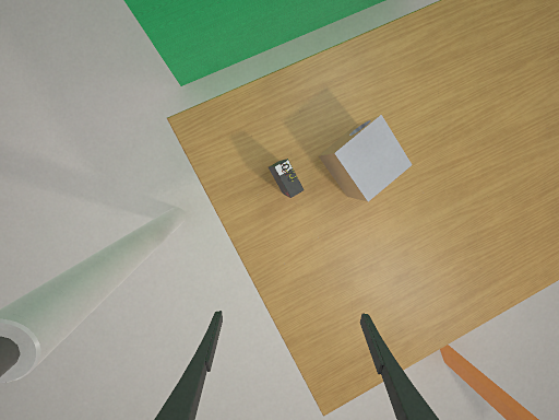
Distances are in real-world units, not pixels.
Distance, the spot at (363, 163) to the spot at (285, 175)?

Approximately 9.9 cm.

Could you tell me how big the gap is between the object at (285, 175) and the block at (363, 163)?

Approximately 5.3 cm.

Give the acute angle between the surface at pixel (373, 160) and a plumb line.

Approximately 90 deg.

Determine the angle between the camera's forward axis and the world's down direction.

Approximately 13 deg.

